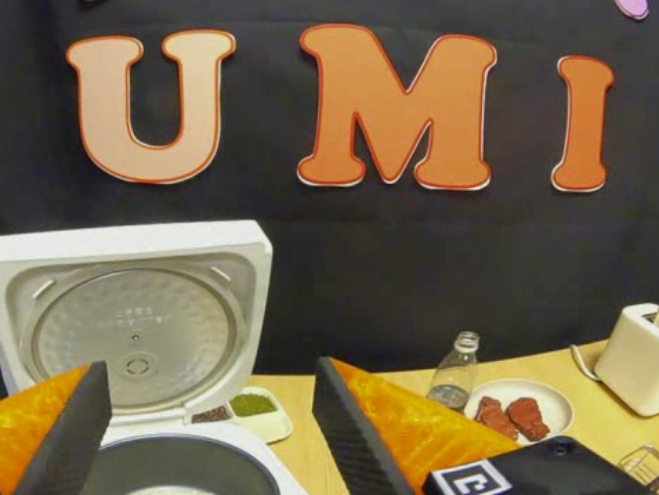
* **camera depth of point (165,306):** 34.6 cm.
* **depth to point (259,379):** 77.8 cm.
* **viewer distance to point (293,368):** 85.2 cm.
